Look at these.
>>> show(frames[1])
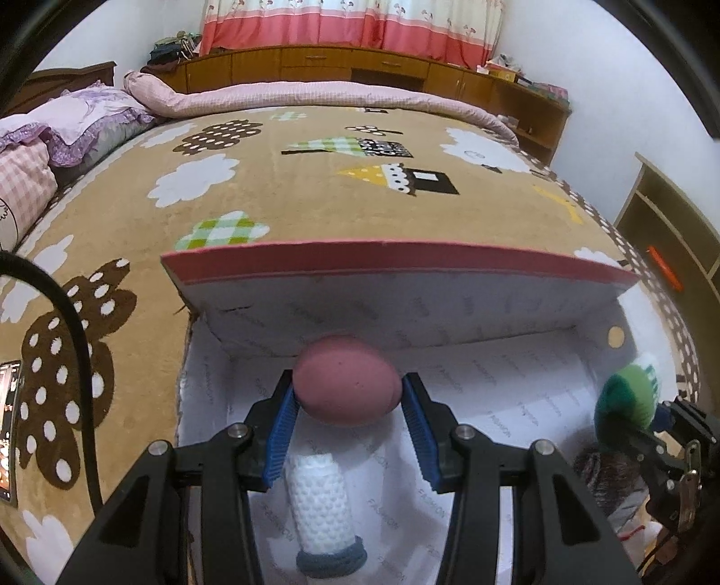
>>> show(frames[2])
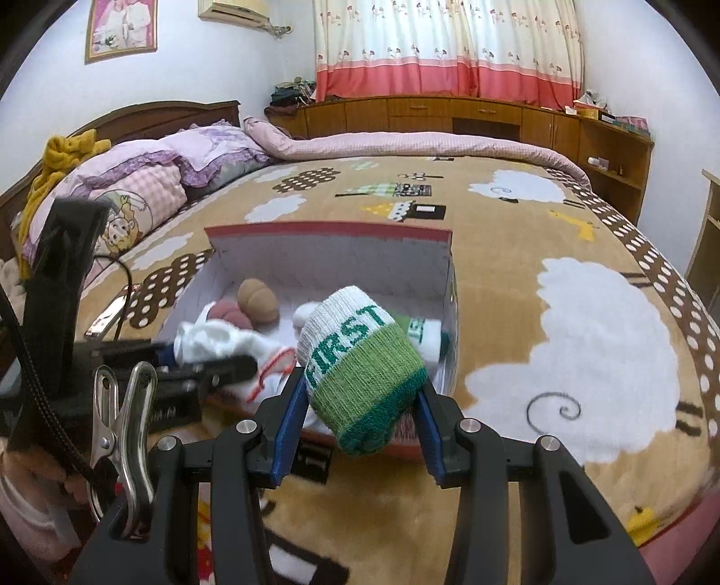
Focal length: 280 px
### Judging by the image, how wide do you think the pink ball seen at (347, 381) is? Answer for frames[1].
The pink ball seen at (347, 381): about 44 mm.

